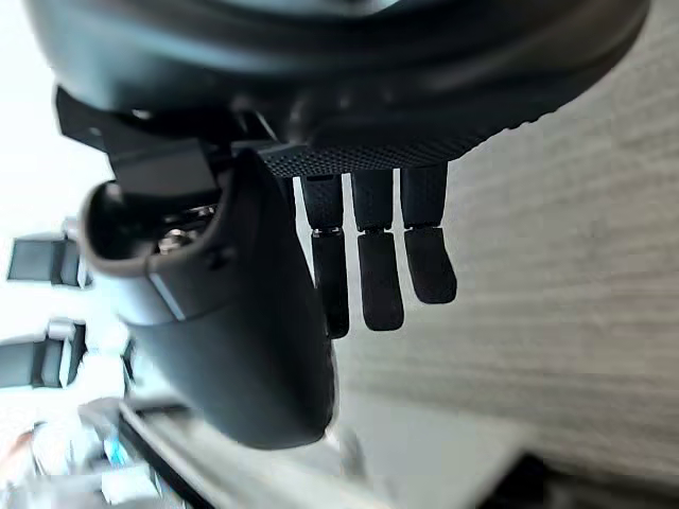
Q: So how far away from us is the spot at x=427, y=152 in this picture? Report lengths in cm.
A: 7.7
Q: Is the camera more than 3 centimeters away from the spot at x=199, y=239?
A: Yes.
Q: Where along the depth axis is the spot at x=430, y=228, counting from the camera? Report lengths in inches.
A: 5.4
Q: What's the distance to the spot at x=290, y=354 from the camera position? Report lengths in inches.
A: 2.6
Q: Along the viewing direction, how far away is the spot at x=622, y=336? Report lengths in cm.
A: 51.2
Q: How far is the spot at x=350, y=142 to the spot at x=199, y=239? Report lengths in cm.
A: 3.3
